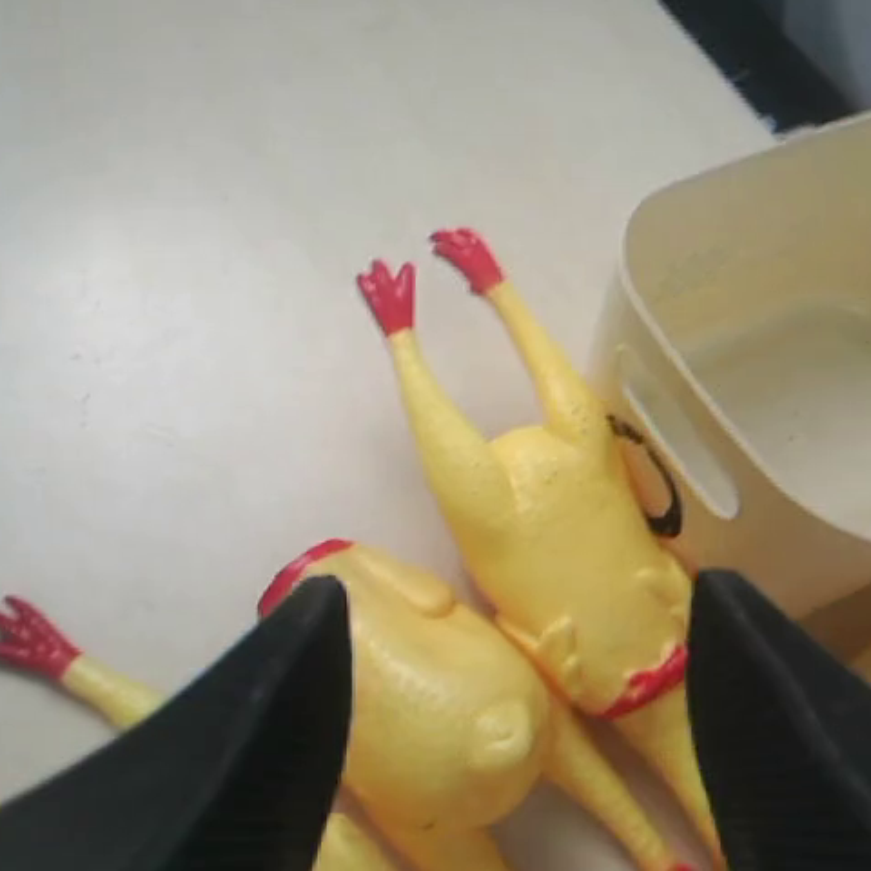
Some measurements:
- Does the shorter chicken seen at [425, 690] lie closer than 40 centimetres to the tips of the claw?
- yes
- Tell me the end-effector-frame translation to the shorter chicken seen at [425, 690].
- left 3.1 centimetres, down 13.4 centimetres, forward 15.8 centimetres
